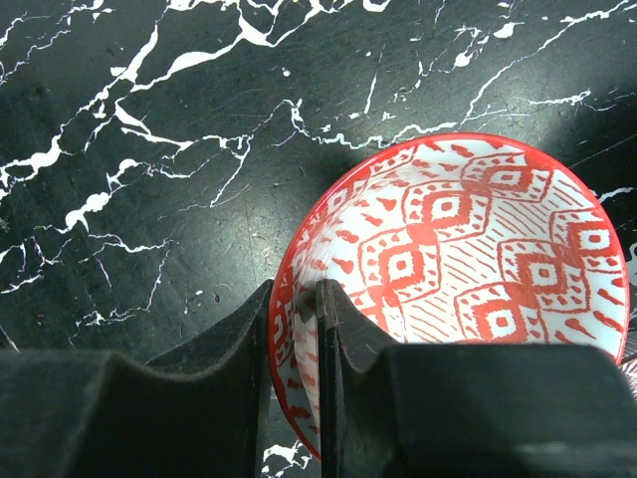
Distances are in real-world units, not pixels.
| direct distance point (521, 213)–point (269, 367) | 0.101 metres |
| point (61, 239)/the red-and-white patterned bowl at (468, 239) farther from lens | Point (61, 239) |
| point (260, 135) z distance from camera | 0.190 metres |
